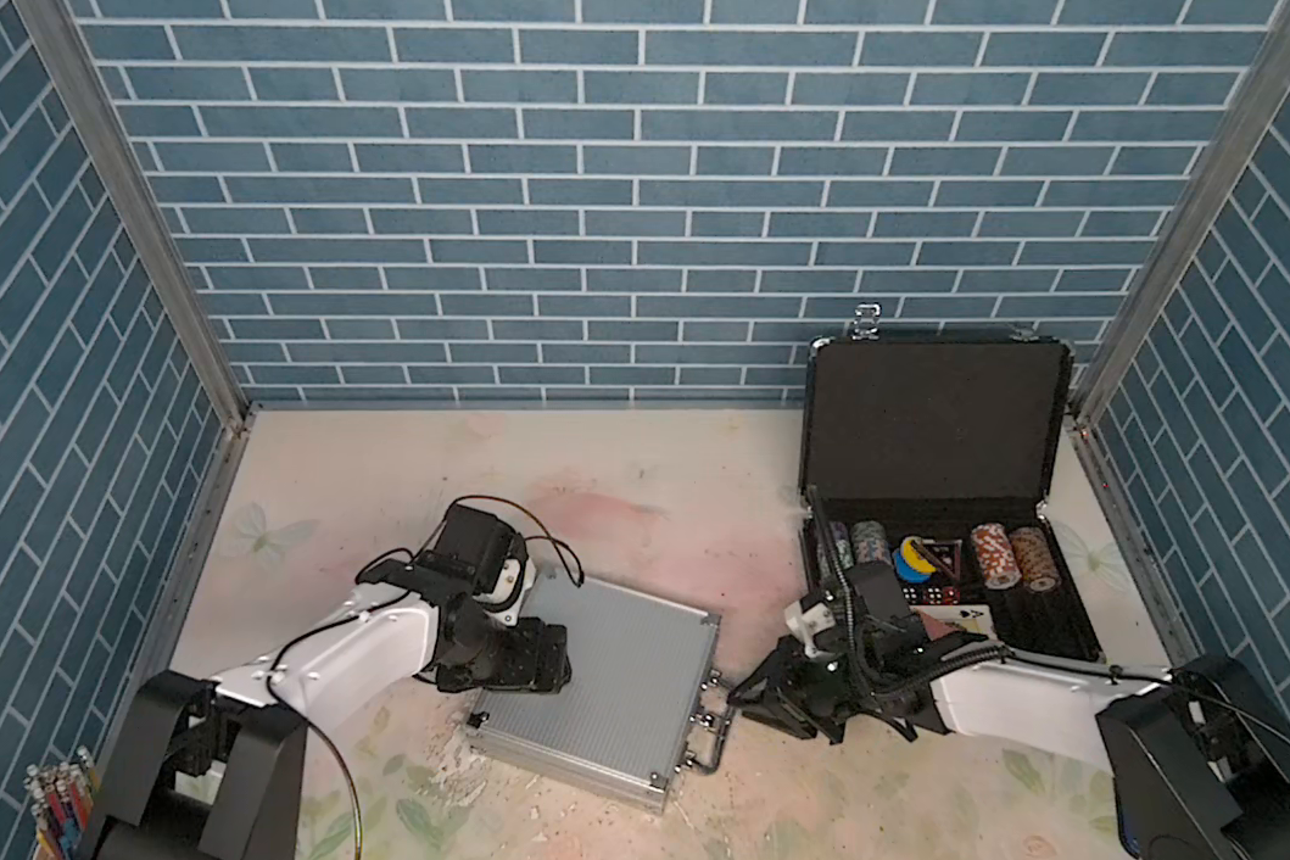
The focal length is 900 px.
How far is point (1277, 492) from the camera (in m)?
0.92
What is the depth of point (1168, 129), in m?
0.97
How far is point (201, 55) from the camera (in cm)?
89.8
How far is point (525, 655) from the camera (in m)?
0.82
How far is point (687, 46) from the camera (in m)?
0.89
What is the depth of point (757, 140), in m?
0.97
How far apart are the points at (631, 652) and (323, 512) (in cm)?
45.4
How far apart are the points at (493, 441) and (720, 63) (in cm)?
54.0
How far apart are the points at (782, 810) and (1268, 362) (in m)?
0.68
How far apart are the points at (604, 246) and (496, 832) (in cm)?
66.4
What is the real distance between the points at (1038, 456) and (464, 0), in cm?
79.8
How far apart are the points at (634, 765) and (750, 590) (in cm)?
28.3
